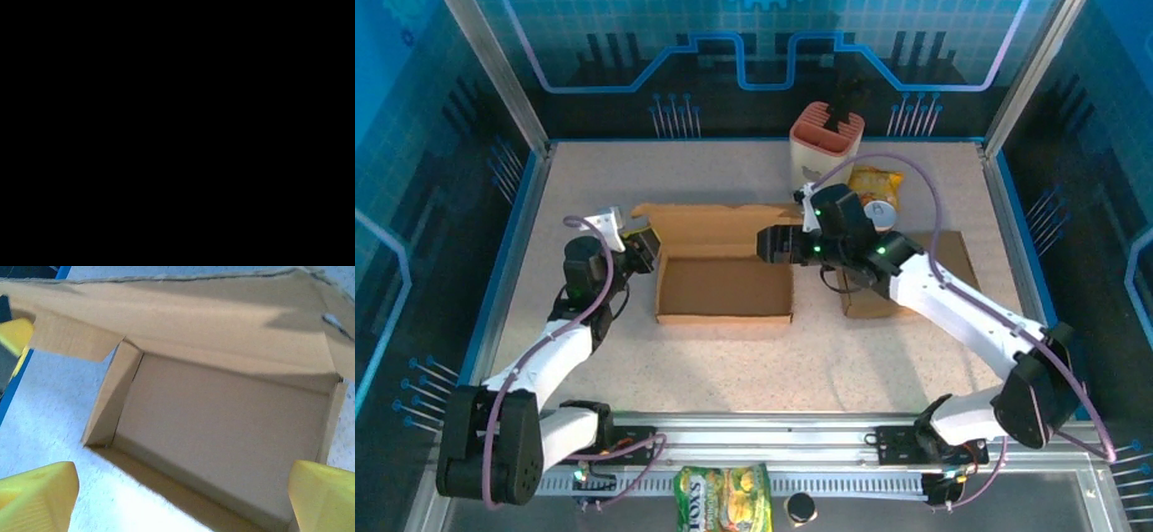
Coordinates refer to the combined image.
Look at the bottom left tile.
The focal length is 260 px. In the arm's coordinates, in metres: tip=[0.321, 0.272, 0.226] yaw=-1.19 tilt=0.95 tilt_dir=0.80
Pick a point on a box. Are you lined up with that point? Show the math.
Box: at (224, 429)
Spot straight below the gripper: (283, 477)
Offset right in the image ≈ -0.061 m
Offset up in the image ≈ 0.056 m
Image right, in the arm's axes = (cos(yaw), sin(yaw)) = (cos(-1.19), sin(-1.19)) = (0.372, -0.928)
Image up, in the arm's axes = (-sin(yaw), cos(yaw)) = (0.928, 0.372)
Move = offset right × image right + offset up × image up = -0.061 × (0.372, -0.928) + 0.056 × (0.928, 0.372) = (0.029, 0.077) m
Target = tip + move = (0.321, 0.272) + (0.029, 0.077) = (0.350, 0.349) m
Length of the move = √(0.029² + 0.077²) = 0.082 m
Lined up (within 0.02 m)? 0.082 ≥ 0.02, so no
